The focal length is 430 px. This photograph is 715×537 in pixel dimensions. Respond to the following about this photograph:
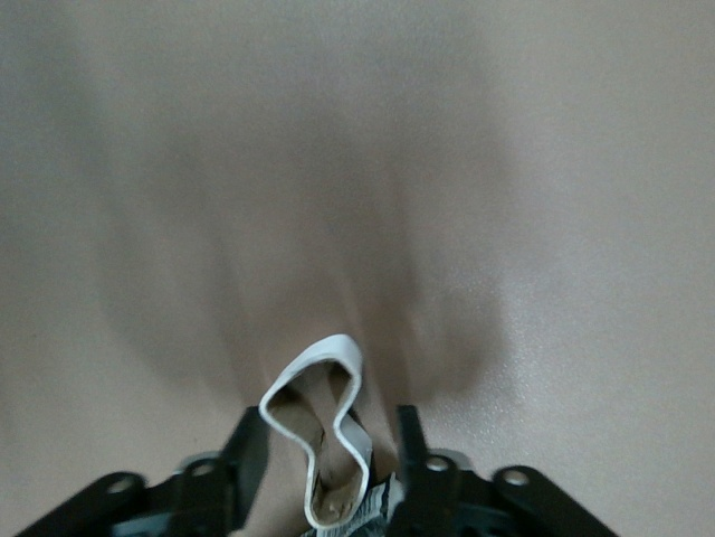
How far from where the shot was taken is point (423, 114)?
0.464 ft

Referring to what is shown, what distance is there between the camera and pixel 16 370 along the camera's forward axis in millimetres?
166

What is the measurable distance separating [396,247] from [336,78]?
0.059 m

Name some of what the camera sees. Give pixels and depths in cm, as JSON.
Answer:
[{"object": "packet", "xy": [323, 448], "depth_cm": 15.7}]

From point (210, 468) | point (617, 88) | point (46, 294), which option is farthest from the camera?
point (46, 294)

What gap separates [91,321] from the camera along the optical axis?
0.161 m

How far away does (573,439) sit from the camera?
152 mm

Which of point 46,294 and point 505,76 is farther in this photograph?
point 46,294

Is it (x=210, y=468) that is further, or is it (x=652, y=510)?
(x=652, y=510)

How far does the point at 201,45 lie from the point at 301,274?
8.4cm

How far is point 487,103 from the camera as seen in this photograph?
0.139 meters

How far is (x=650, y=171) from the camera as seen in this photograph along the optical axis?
0.138 m

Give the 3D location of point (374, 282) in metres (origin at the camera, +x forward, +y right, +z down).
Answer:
(0.150, 0.005, 0.004)

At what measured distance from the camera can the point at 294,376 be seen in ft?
0.490

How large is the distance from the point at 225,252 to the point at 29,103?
8.7cm

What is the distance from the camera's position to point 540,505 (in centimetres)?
9.6

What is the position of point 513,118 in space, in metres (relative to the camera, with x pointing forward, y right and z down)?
(0.139, 0.050, -0.049)

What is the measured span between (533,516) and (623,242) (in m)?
0.093
